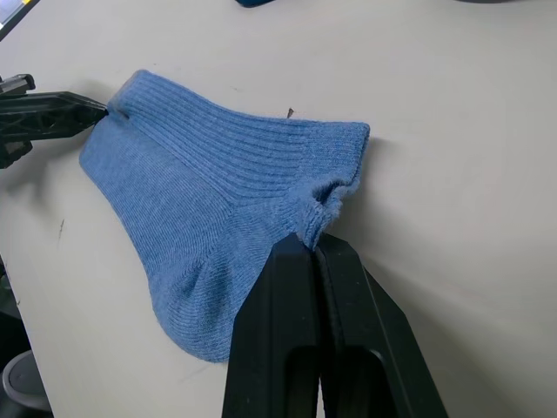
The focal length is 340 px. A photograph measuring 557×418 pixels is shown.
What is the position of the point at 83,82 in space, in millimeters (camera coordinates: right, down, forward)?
(-173, -113, 301)

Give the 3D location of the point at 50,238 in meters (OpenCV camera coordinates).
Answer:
(-0.140, 0.018, 0.208)

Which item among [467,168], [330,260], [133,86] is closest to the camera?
[330,260]

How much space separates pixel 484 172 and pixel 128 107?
198 millimetres

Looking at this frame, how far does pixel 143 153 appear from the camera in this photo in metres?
0.188

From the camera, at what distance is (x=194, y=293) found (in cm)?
12.1

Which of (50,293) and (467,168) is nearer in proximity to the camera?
(467,168)

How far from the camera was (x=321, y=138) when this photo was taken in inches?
5.01

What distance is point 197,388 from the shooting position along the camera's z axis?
0.372 ft

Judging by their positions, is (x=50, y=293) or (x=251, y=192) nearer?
(x=251, y=192)

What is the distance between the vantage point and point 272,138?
0.464 ft

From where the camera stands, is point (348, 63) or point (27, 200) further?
point (27, 200)

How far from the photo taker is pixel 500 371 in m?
0.083

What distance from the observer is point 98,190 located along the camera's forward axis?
0.674 ft

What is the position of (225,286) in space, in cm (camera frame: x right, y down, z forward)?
(-1.8, 2.7, 11.8)

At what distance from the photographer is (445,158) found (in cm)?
11.3

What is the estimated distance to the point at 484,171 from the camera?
10.6cm

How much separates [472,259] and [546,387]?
0.033 m

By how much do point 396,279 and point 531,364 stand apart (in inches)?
1.45

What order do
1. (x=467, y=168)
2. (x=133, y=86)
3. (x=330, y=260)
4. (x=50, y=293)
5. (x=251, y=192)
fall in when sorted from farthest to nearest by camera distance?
(x=133, y=86)
(x=50, y=293)
(x=251, y=192)
(x=467, y=168)
(x=330, y=260)

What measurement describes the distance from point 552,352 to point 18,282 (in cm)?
25.2

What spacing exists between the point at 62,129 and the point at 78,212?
72 mm
